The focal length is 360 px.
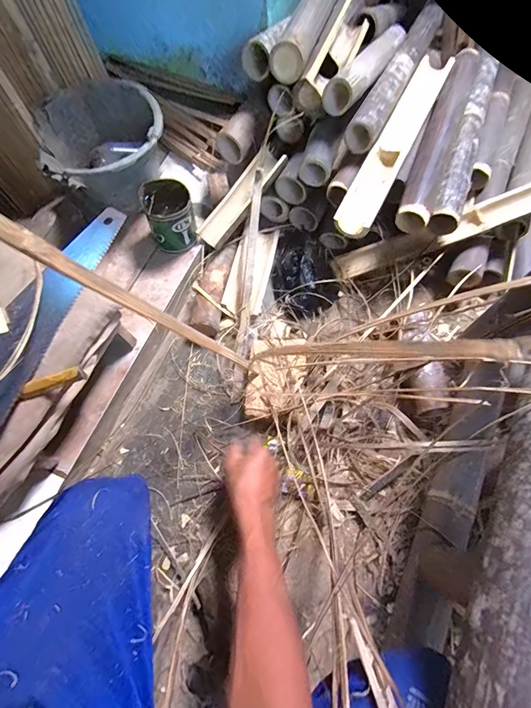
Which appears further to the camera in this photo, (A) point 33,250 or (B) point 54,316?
(B) point 54,316

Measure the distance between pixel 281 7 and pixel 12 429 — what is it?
0.968 metres

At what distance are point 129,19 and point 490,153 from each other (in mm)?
882

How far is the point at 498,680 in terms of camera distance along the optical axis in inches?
11.18

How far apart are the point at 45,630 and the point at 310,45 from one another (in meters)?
0.963

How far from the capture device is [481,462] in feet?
1.726

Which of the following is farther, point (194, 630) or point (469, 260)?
point (469, 260)

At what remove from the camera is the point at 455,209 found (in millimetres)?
657

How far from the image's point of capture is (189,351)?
757mm

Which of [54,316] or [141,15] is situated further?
[141,15]

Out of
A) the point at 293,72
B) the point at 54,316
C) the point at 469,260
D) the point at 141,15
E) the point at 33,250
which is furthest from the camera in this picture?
the point at 141,15

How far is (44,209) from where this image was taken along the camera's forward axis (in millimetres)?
726

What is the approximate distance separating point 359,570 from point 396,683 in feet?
0.841

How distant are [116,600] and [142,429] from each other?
1.096 ft

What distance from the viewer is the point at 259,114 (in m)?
0.768

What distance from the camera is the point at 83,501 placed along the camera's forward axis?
1.392 feet

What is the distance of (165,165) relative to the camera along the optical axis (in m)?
0.869

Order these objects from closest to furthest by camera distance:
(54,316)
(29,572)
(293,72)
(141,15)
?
(29,572) → (54,316) → (293,72) → (141,15)

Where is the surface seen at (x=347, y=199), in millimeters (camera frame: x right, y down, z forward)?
(153, -288, 661)

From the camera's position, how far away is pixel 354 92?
64.3 cm

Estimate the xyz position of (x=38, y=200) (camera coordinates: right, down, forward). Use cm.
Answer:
(-50.5, -34.3, 79.1)

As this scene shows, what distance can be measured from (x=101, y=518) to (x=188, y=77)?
0.991m

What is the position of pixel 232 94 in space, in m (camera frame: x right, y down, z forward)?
(-0.082, -0.652, 0.892)
